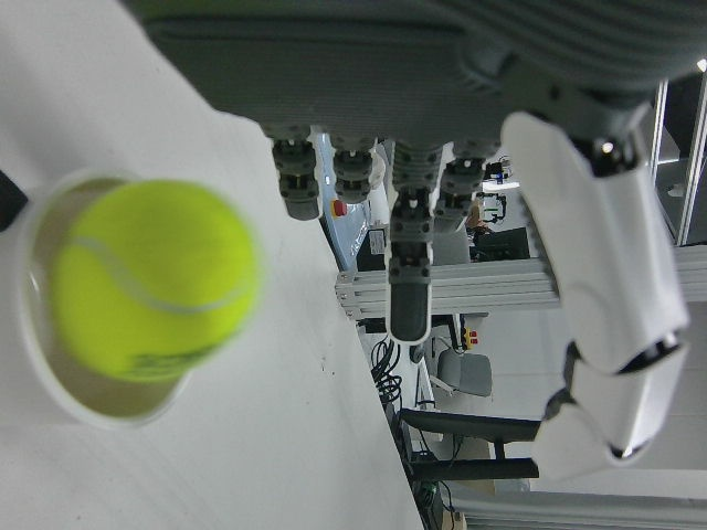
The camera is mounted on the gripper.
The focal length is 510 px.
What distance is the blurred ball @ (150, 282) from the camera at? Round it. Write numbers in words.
Seventeen centimetres
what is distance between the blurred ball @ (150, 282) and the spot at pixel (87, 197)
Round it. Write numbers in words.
Five centimetres
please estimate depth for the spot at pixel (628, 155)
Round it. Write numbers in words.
Eight centimetres
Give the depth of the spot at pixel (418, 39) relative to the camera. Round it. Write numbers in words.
Eight centimetres
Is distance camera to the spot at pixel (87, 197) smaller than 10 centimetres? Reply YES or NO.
NO
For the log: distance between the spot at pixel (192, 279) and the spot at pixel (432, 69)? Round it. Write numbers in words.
Twelve centimetres
